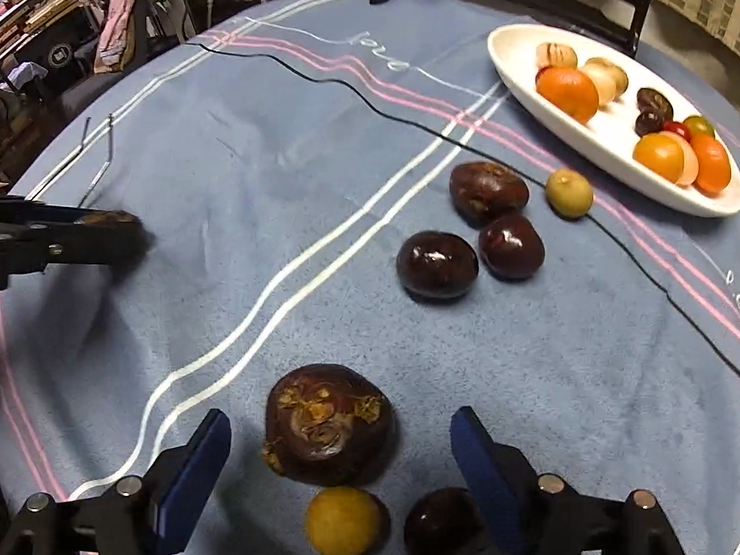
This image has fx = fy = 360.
Seen from the camera, which direction should I sweep my arm to get from the small yellow fruit at (344, 518) over to the large brown fruit at (483, 188): left or right?
Options: left | right
-> right
After the wrist spins the camera half a turn around its viewing axis, where would the large brown fruit at (483, 188) be relative to the small yellow fruit at (344, 518): left or right?
Options: right | left
-> left
Suppose a person claims the large brown fruit at (483, 188) is farther from the lens than the small yellow fruit at (344, 518). Is that person right or wrong?
Options: right | wrong
-> right
Would the lens need a shorter focus distance for the small yellow fruit at (344, 518) than for the large brown fruit at (483, 188)?
Options: yes | no
-> yes
